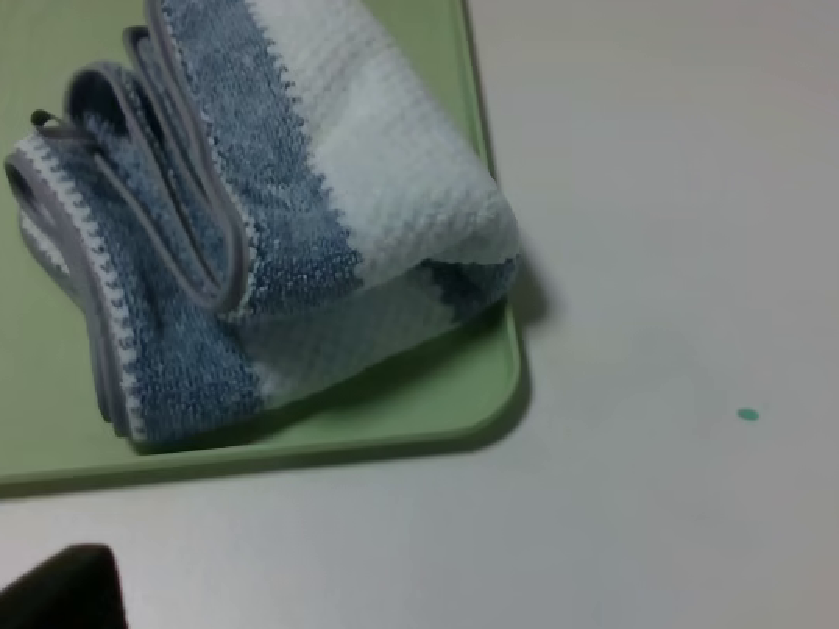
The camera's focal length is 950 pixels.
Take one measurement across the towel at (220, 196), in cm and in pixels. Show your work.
Physical span ≈ 18.5 cm
Endpoints: (49, 274), (436, 99)
Span in the image = √((436 − 49)² + (274 − 99)²) = 425 px
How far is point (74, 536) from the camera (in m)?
0.367
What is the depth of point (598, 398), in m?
0.398
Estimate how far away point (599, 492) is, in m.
0.377
